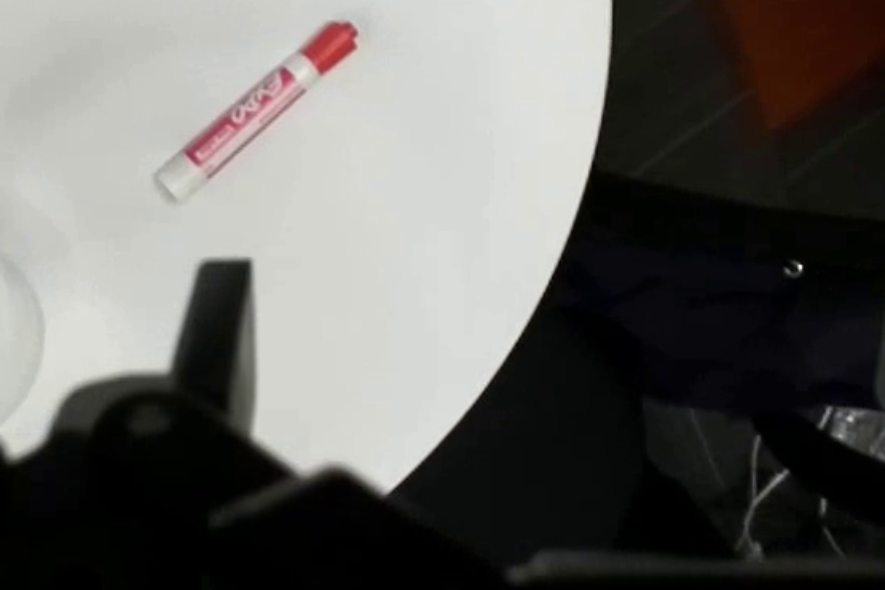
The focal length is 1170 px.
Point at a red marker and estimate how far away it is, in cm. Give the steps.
Pixel: (212, 149)
Opposite edges: (164, 192), (353, 25)
Size in pixels = √((353 − 164)² + (192 − 25)²) = 252 px
Actual size ≈ 11.9 cm
Distance from the camera = focal length × actual size / size in pixels = 1170 × 11.9 / 252 = 55.2 cm
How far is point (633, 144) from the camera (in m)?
1.59
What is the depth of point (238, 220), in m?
0.59
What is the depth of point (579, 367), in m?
1.05
